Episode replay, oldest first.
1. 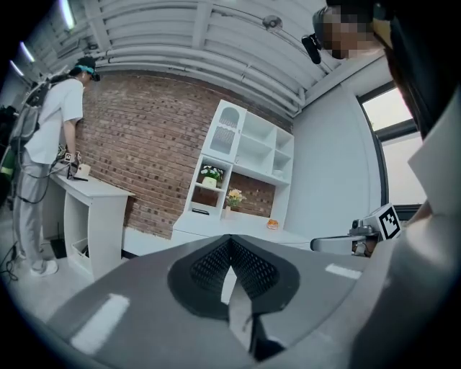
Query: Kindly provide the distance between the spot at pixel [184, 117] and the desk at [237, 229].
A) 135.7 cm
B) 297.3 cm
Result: A)
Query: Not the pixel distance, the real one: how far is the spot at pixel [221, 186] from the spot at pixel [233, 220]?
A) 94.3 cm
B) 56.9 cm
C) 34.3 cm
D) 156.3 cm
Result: C)
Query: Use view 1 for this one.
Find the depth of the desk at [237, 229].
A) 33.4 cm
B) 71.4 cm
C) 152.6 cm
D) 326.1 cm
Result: B)
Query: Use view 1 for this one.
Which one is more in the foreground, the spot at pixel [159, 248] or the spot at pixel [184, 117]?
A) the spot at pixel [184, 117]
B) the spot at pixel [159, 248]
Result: B)
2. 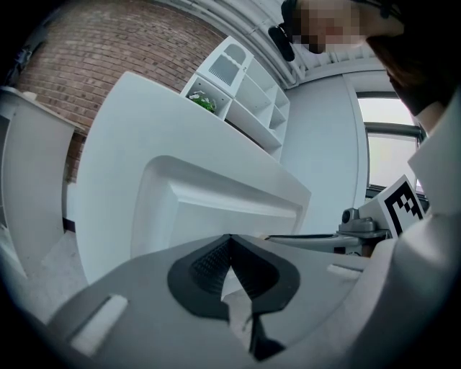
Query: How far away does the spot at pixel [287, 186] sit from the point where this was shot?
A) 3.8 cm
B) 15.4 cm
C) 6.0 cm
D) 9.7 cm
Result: B)
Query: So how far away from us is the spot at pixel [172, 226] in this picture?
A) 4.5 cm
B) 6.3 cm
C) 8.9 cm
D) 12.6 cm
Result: C)
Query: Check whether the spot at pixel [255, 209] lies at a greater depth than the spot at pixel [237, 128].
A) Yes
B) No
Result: B)
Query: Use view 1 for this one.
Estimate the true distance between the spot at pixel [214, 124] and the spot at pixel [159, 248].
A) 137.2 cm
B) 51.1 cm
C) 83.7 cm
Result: A)
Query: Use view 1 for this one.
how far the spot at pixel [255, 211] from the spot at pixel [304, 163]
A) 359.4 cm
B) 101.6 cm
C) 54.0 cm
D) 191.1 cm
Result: B)
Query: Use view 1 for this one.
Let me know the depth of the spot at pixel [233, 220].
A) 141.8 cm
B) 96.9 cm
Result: B)
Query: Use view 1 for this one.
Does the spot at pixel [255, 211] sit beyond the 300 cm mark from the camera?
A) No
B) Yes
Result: A)
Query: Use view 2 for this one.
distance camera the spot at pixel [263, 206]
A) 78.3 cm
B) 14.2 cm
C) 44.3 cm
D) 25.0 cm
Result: B)
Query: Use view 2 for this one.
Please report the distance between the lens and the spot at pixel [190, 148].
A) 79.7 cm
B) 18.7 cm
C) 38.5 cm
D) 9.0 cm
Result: D)
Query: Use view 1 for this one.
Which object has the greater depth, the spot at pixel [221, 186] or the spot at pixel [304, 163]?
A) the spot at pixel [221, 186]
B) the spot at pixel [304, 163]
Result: B)
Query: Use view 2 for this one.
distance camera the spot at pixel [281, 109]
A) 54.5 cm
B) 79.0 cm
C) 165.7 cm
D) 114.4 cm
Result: D)
